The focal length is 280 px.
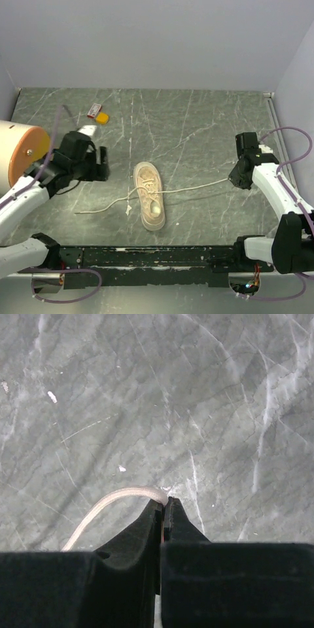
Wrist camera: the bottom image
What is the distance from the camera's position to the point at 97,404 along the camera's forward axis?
0.193 meters

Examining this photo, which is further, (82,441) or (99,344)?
(82,441)

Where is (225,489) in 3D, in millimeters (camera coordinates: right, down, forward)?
(51, 14, 208)

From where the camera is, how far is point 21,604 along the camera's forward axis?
0.104 feet

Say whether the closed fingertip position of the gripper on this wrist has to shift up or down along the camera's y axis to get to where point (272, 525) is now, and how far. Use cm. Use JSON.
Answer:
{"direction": "down", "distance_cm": 2.5}

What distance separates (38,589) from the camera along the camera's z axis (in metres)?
0.032

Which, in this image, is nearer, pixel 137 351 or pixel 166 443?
pixel 137 351

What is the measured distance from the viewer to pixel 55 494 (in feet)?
0.744

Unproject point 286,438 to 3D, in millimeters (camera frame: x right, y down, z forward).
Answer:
(88, -22, 186)

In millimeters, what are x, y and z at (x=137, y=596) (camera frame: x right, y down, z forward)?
(-4, 24, 54)

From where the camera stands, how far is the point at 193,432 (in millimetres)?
193

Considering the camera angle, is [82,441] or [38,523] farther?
[38,523]

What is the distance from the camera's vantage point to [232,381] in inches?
6.92

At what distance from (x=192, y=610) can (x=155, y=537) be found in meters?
0.065

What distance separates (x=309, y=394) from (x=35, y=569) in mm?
188

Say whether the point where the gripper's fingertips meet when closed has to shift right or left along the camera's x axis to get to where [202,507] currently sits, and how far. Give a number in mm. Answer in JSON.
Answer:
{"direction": "right", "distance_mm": 29}

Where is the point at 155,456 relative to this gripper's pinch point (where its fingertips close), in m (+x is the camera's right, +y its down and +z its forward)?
(-0.007, -0.028, 0.054)

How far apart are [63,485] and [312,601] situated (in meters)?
0.212

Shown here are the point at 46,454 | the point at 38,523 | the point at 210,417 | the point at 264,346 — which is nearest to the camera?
the point at 264,346

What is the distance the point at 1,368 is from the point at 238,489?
0.594 ft

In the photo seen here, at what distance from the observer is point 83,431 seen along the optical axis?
0.202m

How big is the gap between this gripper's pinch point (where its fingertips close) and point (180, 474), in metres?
0.061

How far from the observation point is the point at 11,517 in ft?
0.793

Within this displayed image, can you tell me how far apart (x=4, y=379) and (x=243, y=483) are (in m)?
0.179

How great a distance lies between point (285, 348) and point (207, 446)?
0.077 meters

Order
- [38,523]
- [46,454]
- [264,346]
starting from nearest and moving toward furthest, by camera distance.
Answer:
[264,346], [46,454], [38,523]

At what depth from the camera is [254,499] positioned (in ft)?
0.683
